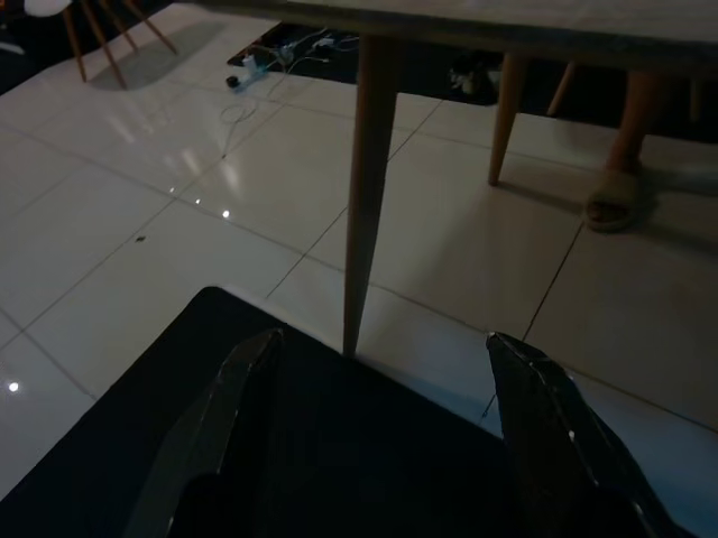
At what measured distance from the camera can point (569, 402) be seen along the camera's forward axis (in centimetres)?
8.0

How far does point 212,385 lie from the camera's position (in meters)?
0.086

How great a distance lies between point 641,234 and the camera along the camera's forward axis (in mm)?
783

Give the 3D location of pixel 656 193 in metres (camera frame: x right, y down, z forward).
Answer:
(0.545, -0.131, 0.816)

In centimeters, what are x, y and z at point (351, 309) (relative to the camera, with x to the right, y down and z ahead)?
(-1.2, 5.8, 57.5)

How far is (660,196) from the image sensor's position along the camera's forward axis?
81.2cm

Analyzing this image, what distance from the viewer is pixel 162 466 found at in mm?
69

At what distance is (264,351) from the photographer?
3.68 inches

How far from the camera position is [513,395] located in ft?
0.292

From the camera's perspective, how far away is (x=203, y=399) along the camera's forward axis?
81 millimetres

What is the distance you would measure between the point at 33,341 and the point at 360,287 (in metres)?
0.745

